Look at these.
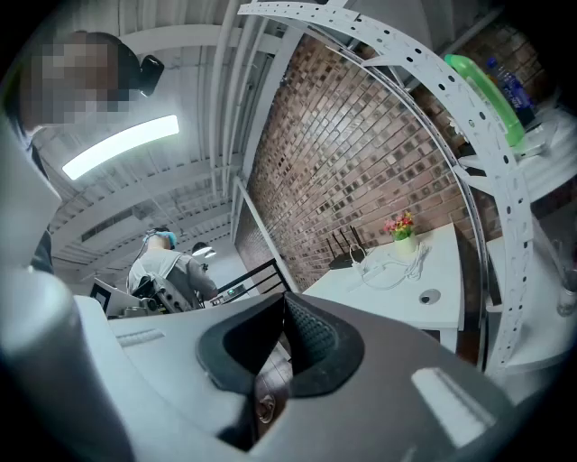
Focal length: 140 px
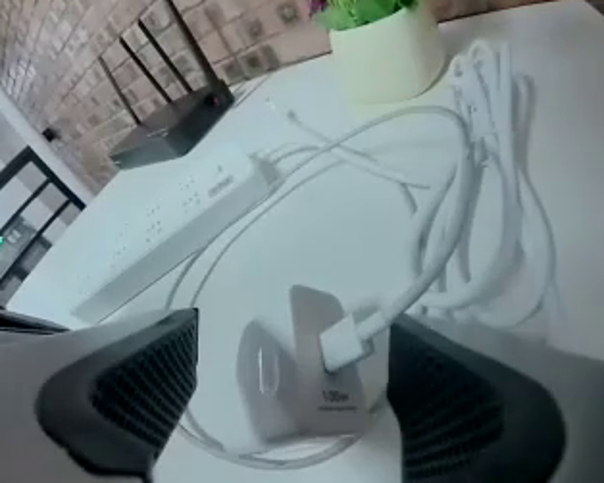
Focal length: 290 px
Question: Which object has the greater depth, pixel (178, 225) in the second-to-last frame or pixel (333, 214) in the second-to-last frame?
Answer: pixel (178, 225) in the second-to-last frame

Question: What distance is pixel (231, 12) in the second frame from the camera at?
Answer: 15.8 inches

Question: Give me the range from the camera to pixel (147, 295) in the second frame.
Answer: 9.1 inches

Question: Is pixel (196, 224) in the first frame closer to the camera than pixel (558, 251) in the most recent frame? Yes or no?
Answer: no

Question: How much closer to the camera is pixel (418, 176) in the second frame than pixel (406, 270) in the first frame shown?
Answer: 9.9 inches

